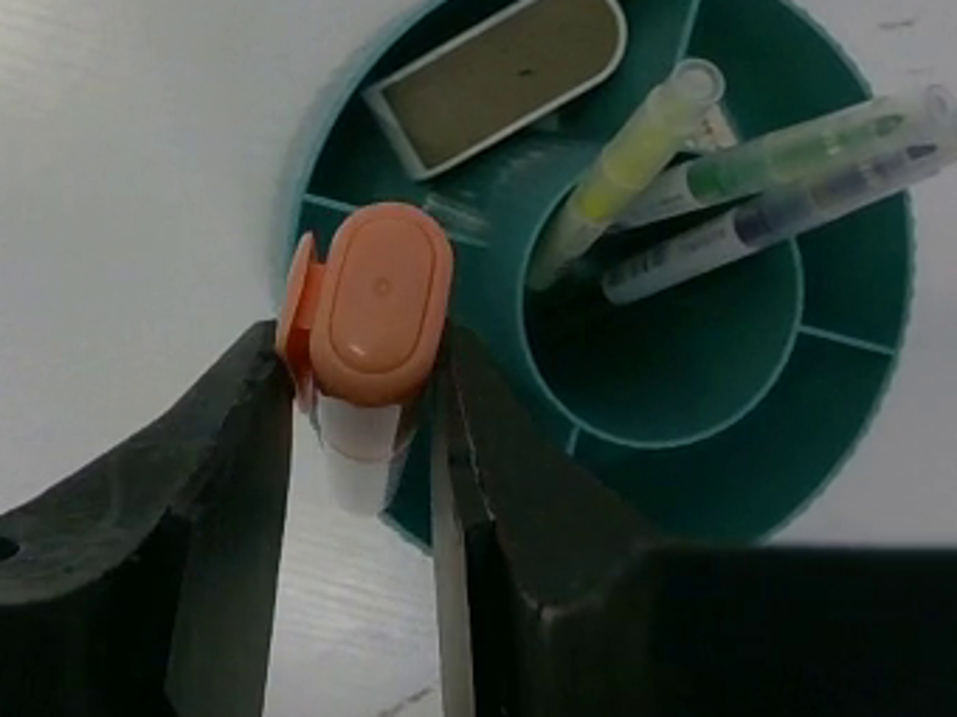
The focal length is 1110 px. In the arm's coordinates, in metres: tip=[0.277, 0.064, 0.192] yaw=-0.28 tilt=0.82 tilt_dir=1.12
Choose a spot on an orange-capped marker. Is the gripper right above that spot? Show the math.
Orange-capped marker: at (361, 321)
Where the gripper would land: (358, 350)
Gap right in the image ≈ -0.003 m
Gap up in the image ≈ 0.008 m
Image right, in the arm's axes = (cos(yaw), sin(yaw)) = (cos(-0.28), sin(-0.28)) = (0.961, -0.276)
Image up, in the arm's axes = (-sin(yaw), cos(yaw)) = (0.276, 0.961)
Move = gap right × image right + gap up × image up = -0.003 × (0.961, -0.276) + 0.008 × (0.276, 0.961) = (-0.001, 0.009) m
Goal = tip + move = (0.277, 0.064) + (-0.001, 0.009) = (0.276, 0.073) m
Distance to move = √((-0.001)² + 0.009²) = 0.009 m
Lined up (within 0.02 m)? 0.009 < 0.02, so yes
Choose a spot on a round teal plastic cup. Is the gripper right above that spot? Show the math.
Round teal plastic cup: at (719, 397)
Where the gripper would land: (358, 350)
Gap right in the image ≈ 0.086 m
Gap up in the image ≈ -0.026 m
Image right, in the arm's axes = (cos(yaw), sin(yaw)) = (cos(-0.28), sin(-0.28)) = (0.961, -0.276)
Image up, in the arm's axes = (-sin(yaw), cos(yaw)) = (0.276, 0.961)
Move = gap right × image right + gap up × image up = 0.086 × (0.961, -0.276) + (-0.026) × (0.276, 0.961) = (0.075, -0.049) m
Goal = tip + move = (0.277, 0.064) + (0.075, -0.049) = (0.352, 0.015) m
Distance to move = √(0.075² + (-0.049)²) = 0.090 m
Lined up (within 0.02 m)? 0.090 ≥ 0.02, so no
